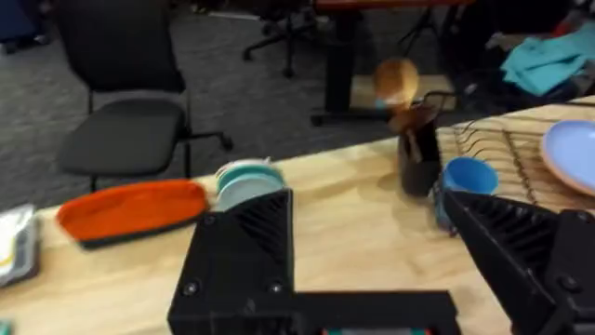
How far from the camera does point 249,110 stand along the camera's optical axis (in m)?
2.212

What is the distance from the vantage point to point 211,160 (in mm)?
1911

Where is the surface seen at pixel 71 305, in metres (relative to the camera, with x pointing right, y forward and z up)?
(-0.344, 0.520, -0.207)

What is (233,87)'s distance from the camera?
2.385 meters

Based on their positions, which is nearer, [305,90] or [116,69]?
[116,69]

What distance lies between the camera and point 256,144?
78.80 inches

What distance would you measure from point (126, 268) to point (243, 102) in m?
1.816

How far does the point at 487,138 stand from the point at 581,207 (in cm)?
20.9

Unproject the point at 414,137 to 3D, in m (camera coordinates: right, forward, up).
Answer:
(0.203, 0.575, 0.057)

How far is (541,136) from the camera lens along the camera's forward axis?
0.739 m

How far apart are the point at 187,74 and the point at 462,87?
6.232 ft

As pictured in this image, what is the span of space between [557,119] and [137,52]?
1.403 metres

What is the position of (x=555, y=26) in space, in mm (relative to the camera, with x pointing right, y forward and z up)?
(1462, 1897, 809)

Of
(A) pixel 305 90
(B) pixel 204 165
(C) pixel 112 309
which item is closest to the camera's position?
(C) pixel 112 309

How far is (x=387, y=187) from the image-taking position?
657 millimetres

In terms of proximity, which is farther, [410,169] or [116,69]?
[116,69]

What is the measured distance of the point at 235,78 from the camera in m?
2.455

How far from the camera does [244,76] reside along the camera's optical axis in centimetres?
246.2

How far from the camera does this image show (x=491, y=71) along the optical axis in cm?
202.7

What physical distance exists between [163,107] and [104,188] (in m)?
0.548

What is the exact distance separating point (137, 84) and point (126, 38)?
19.7cm

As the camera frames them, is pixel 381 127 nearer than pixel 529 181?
No

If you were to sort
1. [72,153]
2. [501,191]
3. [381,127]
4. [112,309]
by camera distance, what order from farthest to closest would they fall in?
[381,127] → [72,153] → [501,191] → [112,309]
